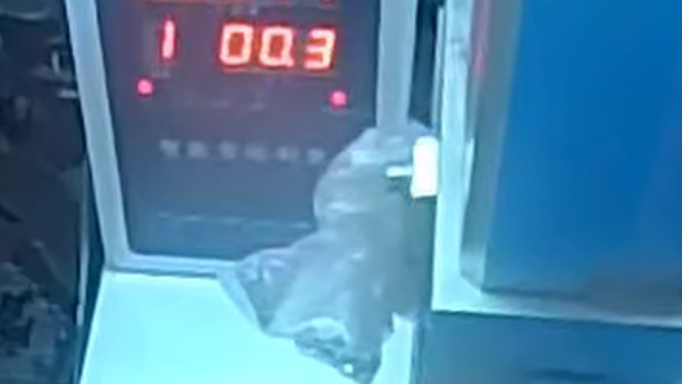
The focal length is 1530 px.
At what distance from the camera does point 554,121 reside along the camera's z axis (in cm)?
23.4

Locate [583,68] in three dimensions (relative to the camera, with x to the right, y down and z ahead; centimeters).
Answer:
(3.5, -1.8, 22.6)

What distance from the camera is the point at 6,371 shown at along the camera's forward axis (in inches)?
21.21

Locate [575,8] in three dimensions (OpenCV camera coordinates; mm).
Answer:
(33, -26, 219)

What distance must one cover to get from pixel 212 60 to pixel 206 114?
2.2 cm

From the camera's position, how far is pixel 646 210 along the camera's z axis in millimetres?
248

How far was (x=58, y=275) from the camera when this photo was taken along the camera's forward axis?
567mm

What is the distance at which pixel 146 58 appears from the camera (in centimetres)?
49.5

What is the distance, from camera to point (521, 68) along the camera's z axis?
0.746 feet

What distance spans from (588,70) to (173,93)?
0.29 meters

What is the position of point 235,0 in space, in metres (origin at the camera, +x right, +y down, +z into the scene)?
(-0.033, -0.059, 0.476)

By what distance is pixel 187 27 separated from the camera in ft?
1.59

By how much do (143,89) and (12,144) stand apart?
14.6cm

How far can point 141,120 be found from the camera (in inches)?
20.21

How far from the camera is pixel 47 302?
55.8 cm
